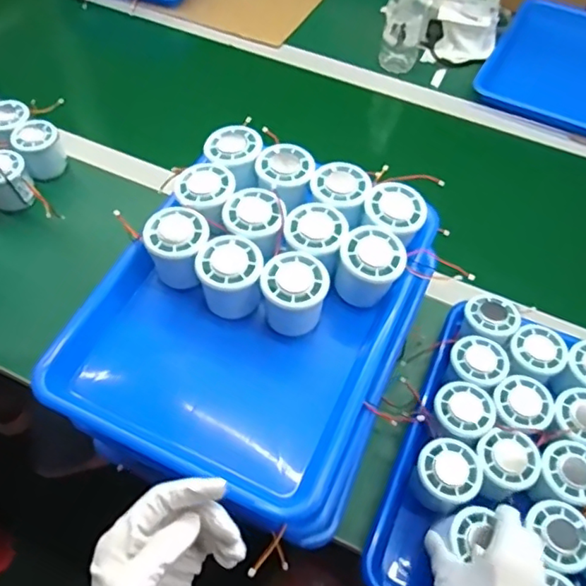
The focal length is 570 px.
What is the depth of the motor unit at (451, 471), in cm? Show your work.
Edge pixels: (446, 437), (446, 514)
Actual size ≈ 7.2 cm
Apparent size = 514 - 437 = 77 px
Distance = focal length × actual size / apparent size = 570 × 7.2 / 77 = 53.3 cm
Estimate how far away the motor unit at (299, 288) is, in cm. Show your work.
Edge pixels: (294, 250), (294, 337)
Actual size ≈ 7.7 cm
Apparent size = 337 - 250 = 87 px
Distance = focal length × actual size / apparent size = 570 × 7.7 / 87 = 50.4 cm
